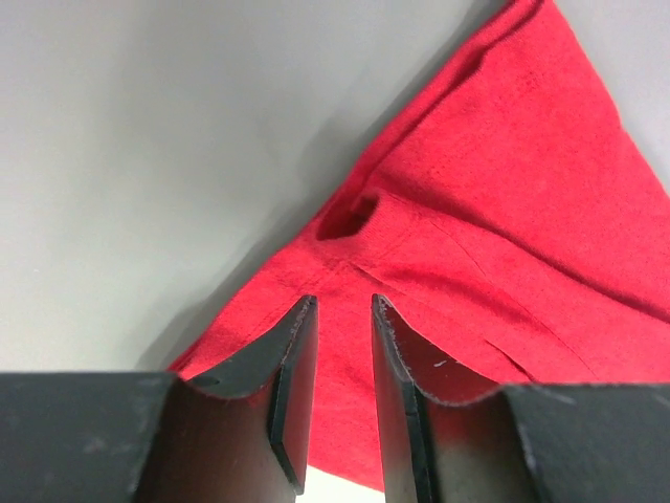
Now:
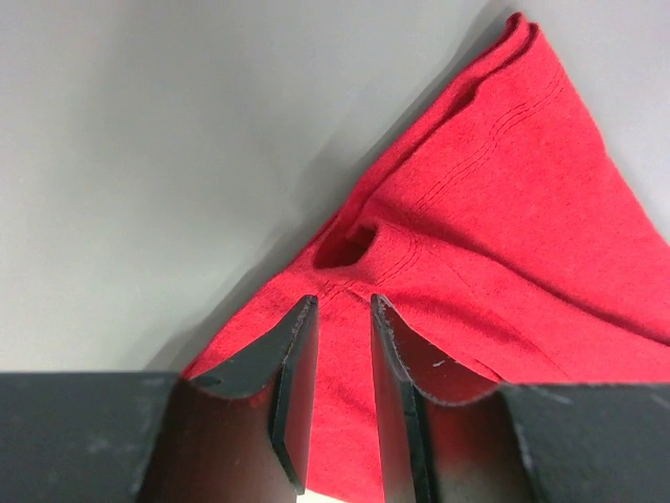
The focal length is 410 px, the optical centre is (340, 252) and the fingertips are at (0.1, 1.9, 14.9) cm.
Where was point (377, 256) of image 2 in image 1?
[380, 228]
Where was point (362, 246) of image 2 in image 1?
[365, 219]
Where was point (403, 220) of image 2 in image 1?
[408, 193]
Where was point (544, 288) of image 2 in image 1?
[556, 267]
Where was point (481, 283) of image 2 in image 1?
[489, 260]
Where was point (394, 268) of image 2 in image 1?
[398, 241]
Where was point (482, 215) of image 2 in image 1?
[489, 190]
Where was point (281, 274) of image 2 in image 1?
[285, 248]
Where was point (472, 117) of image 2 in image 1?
[478, 88]
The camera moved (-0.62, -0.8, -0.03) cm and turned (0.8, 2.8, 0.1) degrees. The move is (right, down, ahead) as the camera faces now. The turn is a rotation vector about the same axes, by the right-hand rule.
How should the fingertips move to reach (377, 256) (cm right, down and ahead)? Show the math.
Same point in image 1: (380, 228)
Lens distortion: small
Corrected for the turn = (380, 228) rotated by (-0.8, -2.8, -0.1) degrees = (360, 234)
Shift in y = 234 − 256 = -22 px
Pixels from centre = 234 − 252 = -18 px
Depth = (focal length × move down − pixels from centre × move ahead) ÷ shift = (410 × (-0.8) − (-18) × (-0.03)) ÷ (-22) = (-328 − 0.54) ÷ (-22) = -328.54 ÷ (-22) = 14.9 cm
Right of the camera = (x − centre x) × depth ÷ focal length = (377 − 340) × 14.9 ÷ 410 = 1.3 cm
Down from the camera = (y − centre y) × depth ÷ focal length = (256 − 252) × 14.9 ÷ 410 = 0.1 cm
Offset = (right, down, depth) − fingertips = (1.3, 0.1, 14.9) − (0.1, 1.9, 14.9) = (1.2, -1.8, 0.0) cm
Is that point where the fingertips would close? maybe
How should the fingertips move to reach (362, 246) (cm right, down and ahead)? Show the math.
Same point in image 1: (365, 219)
Lens distortion: small
Corrected for the turn = (365, 219) rotated by (-0.8, -2.8, -0.1) degrees = (345, 225)
Shift in y = 225 − 246 = -21 px
Pixels from centre = 225 − 252 = -27 px
Depth = (focal length × move down − pixels from centre × move ahead) ÷ shift = (410 × (-0.8) − (-27) × (-0.03)) ÷ (-21) = (-328 − 0.81) ÷ (-21) = -328.81 ÷ (-21) = 15.7 cm
Right of the camera = (x − centre x) × depth ÷ focal length = (362 − 340) × 15.7 ÷ 410 = 0.8 cm
Down from the camera = (y − centre y) × depth ÷ focal length = (246 − 252) × 15.7 ÷ 410 = -0.2 cm
Offset = (right, down, depth) − fingertips = (0.8, -0.2, 15.7) − (0.1, 1.9, 14.9) = (0.7, -2.1, 0.8) cm
Is that point where the fingertips would close? no
